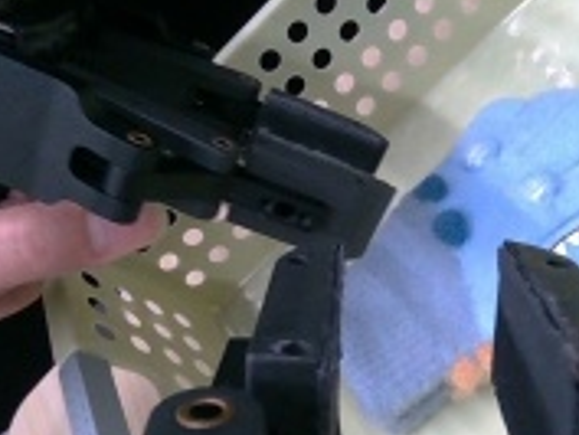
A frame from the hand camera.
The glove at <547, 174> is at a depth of 22.8 centimetres.
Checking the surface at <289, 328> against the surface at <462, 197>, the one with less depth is the surface at <289, 328>.
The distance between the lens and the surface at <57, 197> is 16.6 centimetres.
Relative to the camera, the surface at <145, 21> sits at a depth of 23.0 centimetres.
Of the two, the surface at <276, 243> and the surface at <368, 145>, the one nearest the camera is the surface at <368, 145>.
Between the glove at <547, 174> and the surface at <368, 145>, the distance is 6.2 centimetres.
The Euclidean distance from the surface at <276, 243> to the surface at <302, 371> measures 24.4 centimetres.
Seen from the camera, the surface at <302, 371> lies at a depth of 7.2 centimetres.
